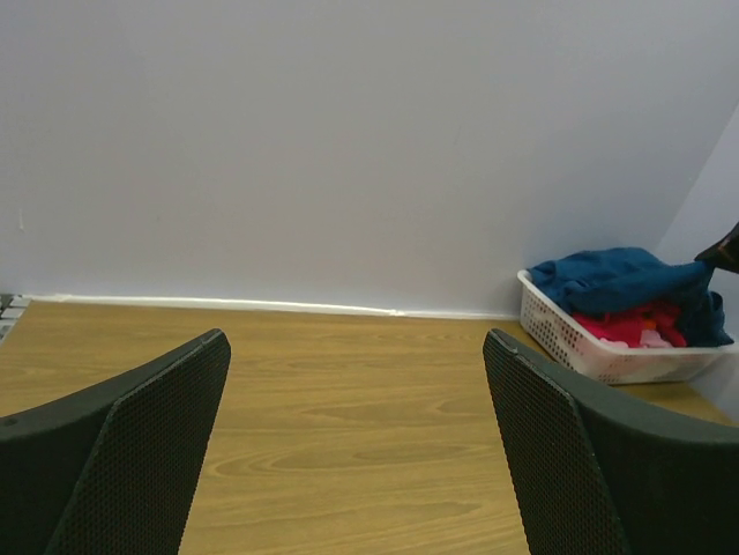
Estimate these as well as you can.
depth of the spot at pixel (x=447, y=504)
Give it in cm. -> 49.4 cm
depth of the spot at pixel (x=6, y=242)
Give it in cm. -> 62.9 cm
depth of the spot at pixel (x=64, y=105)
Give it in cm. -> 56.5 cm
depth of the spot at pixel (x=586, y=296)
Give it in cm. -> 72.9 cm
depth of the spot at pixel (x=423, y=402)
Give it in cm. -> 63.4 cm
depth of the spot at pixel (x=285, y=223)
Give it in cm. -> 72.0 cm
